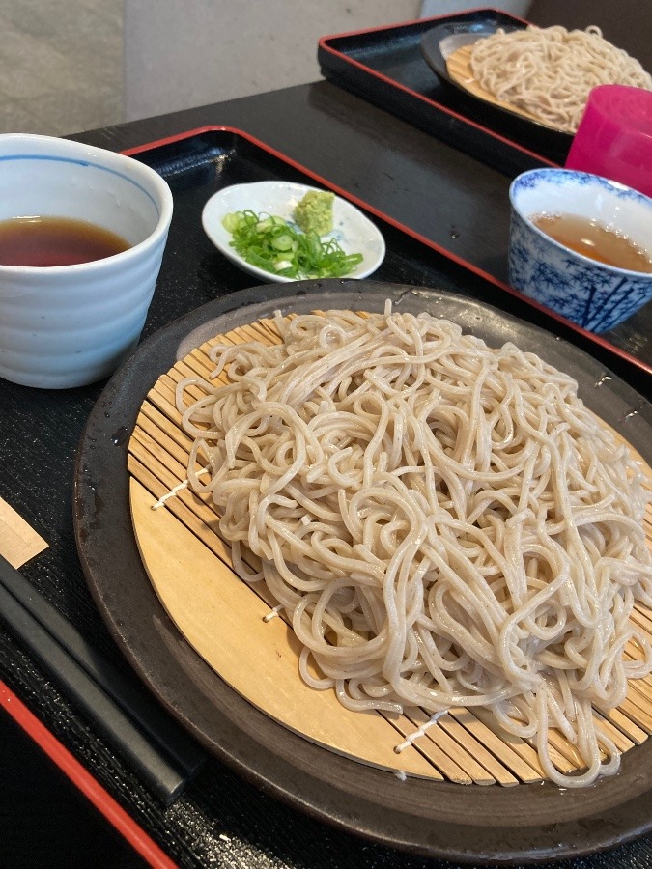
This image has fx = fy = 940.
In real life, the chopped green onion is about 0.066 meters long.
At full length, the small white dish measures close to 0.092 meters.
